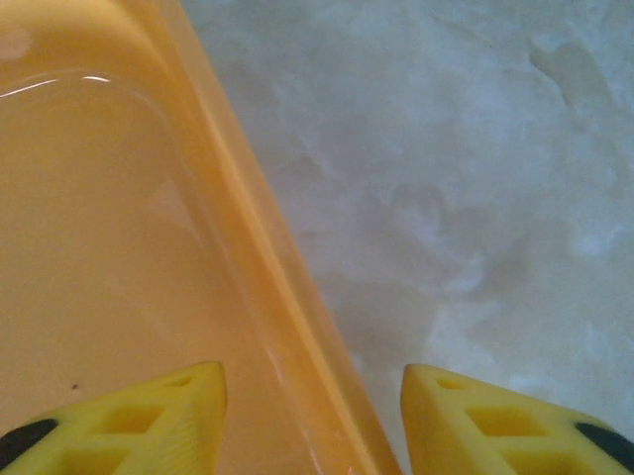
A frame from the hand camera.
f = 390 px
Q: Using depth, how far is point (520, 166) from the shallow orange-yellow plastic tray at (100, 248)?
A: 17.1 cm
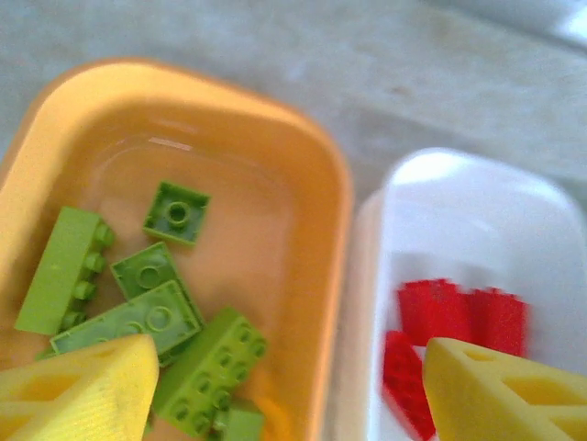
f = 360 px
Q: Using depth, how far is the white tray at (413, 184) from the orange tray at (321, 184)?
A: 7.8 cm
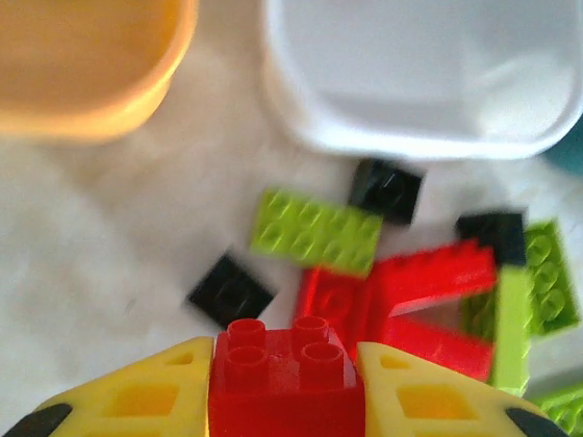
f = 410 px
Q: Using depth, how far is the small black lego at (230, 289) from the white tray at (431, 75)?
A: 17.8 cm
